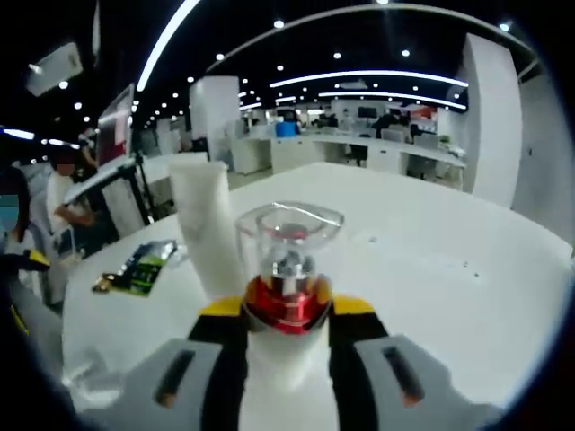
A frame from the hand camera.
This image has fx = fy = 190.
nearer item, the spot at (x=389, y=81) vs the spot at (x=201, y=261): the spot at (x=201, y=261)
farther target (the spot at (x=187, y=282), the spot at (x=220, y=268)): the spot at (x=187, y=282)
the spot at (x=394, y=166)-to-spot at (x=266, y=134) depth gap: 1.33 m
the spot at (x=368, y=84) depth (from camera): 4.10 m
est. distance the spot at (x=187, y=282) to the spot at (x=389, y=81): 6.01 m
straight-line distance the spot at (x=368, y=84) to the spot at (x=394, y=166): 4.12 m
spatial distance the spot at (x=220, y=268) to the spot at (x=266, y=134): 3.34 m
